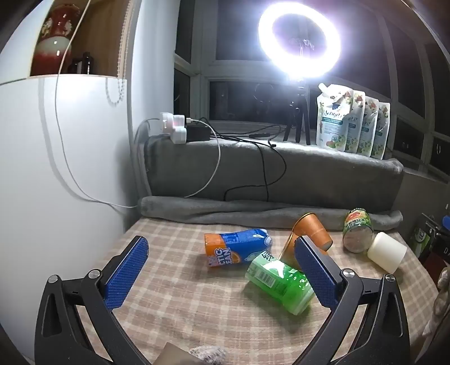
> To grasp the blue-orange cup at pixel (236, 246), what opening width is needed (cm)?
5.8 centimetres.
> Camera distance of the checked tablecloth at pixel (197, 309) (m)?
0.219 metres.
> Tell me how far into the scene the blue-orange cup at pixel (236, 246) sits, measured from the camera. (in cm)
28.8 centimetres.
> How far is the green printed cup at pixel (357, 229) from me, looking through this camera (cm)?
28.9 centimetres.
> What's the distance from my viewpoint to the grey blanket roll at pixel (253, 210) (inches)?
16.8 inches.
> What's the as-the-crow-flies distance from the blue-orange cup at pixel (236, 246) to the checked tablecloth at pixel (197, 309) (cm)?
12.9 centimetres.
